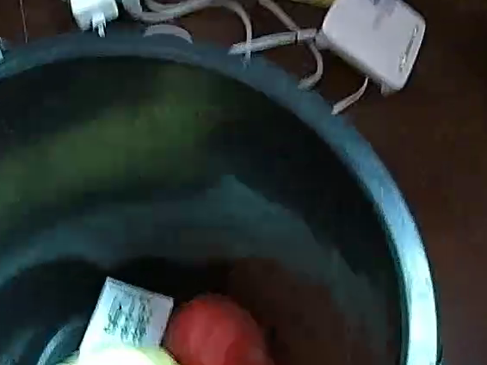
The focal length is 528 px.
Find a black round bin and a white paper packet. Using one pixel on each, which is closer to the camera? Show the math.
Black round bin: at (408, 258), depth ≈ 18.6 cm
White paper packet: at (132, 314), depth ≈ 36.8 cm
Depths: 18.6 < 36.8
Closer to the camera: black round bin
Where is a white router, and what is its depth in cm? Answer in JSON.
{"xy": [373, 30], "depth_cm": 55.7}
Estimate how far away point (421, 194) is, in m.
0.501
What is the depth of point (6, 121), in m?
0.230
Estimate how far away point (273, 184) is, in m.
0.258
